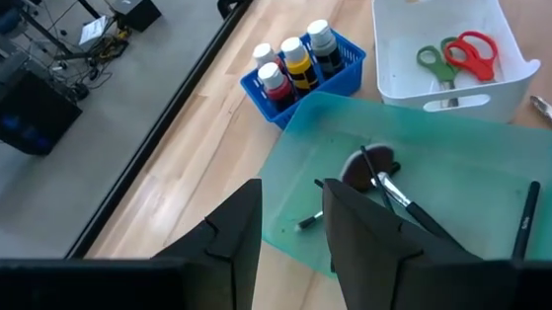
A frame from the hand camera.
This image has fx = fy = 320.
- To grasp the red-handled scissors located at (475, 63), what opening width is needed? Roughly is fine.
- Roughly 6 centimetres
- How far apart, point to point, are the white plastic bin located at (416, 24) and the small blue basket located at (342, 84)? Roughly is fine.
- Roughly 14 centimetres
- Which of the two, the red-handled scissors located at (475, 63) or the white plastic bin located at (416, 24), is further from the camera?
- The white plastic bin
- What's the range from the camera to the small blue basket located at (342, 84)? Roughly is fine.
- Roughly 42 centimetres
